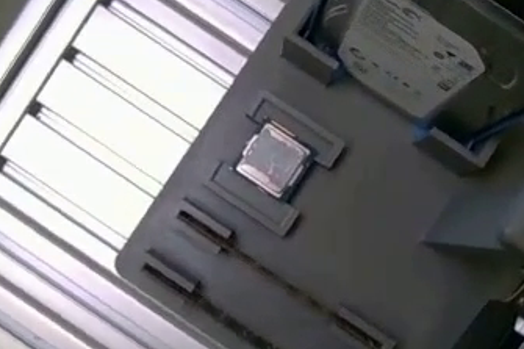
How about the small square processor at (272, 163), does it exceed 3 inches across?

No

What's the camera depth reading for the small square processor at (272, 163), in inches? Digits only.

13.8

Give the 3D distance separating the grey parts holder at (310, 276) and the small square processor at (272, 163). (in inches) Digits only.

2.7

